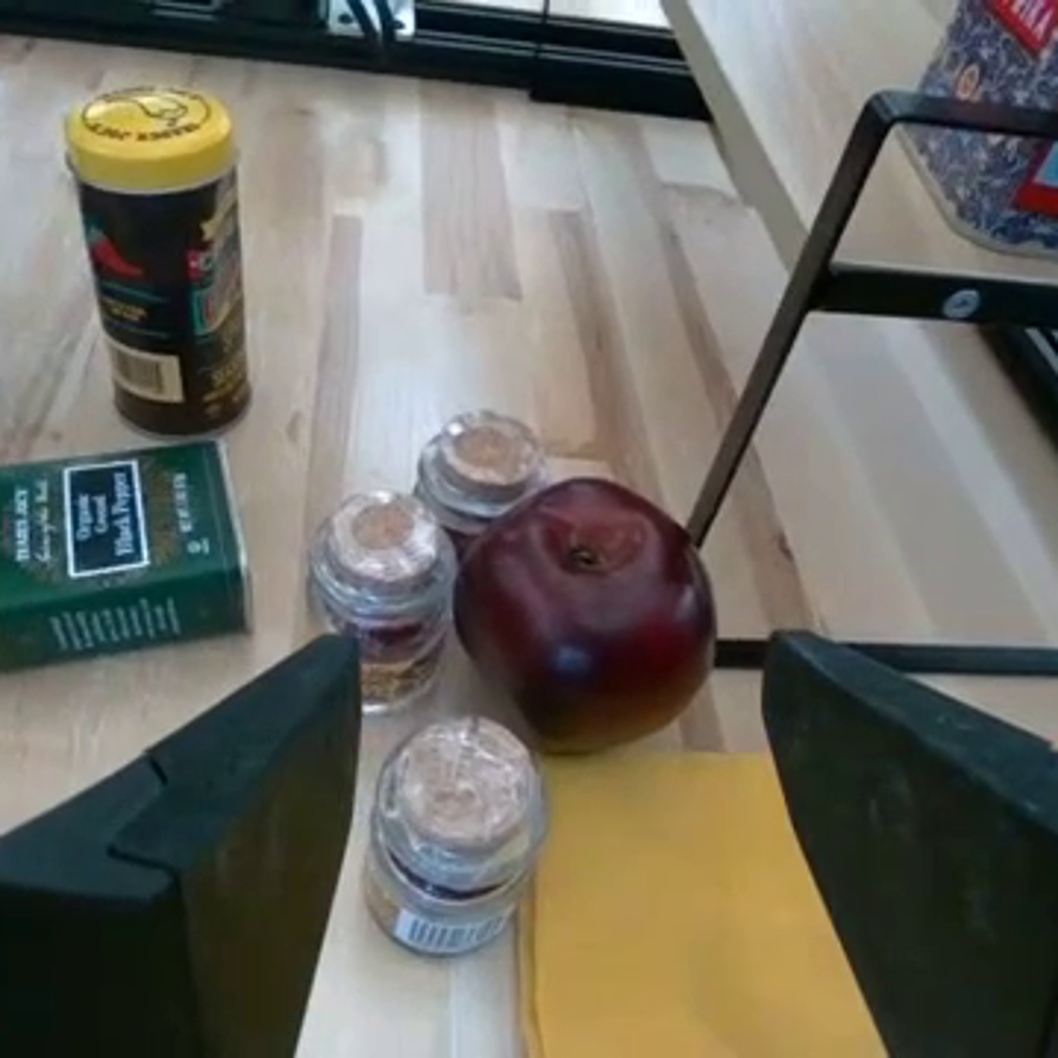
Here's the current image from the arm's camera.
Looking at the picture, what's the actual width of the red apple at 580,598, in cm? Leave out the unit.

6.1

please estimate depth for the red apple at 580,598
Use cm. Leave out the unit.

23.0

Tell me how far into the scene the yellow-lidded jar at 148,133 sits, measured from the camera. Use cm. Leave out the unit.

27.0

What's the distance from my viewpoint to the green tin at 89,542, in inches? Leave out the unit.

10.5

